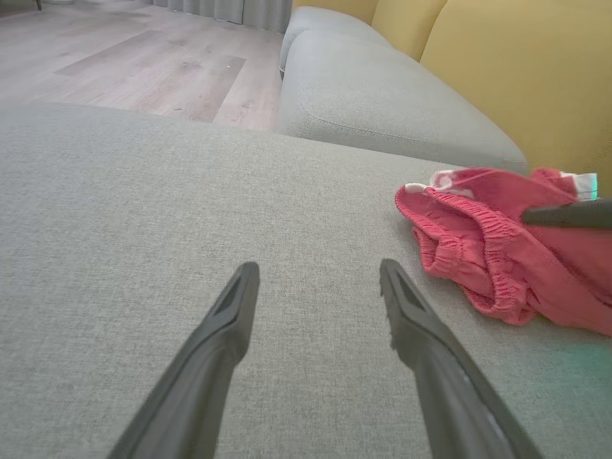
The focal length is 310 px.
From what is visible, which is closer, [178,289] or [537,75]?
[178,289]

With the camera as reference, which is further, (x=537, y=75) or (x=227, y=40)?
(x=227, y=40)

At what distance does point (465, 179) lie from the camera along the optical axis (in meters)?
0.24

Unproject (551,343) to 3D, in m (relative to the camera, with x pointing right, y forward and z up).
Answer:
(0.176, 0.209, -0.082)

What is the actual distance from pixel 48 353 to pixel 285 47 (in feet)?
5.96

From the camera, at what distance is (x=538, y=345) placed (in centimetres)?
20.5

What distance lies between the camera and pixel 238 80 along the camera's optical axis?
1.79 meters

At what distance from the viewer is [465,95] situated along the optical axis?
1059mm

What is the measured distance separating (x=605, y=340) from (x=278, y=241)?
265mm

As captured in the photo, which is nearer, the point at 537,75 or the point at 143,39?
the point at 537,75

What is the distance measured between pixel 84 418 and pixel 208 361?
117 mm

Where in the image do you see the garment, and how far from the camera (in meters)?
(515,255), 0.205 meters

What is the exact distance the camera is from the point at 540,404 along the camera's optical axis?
175 millimetres

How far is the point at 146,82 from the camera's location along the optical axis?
1.49 m

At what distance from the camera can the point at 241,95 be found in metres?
1.60

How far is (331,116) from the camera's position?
61.8cm

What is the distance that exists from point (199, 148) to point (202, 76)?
64.09 inches

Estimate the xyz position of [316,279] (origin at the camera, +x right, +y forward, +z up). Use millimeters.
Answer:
(7, 215, -35)
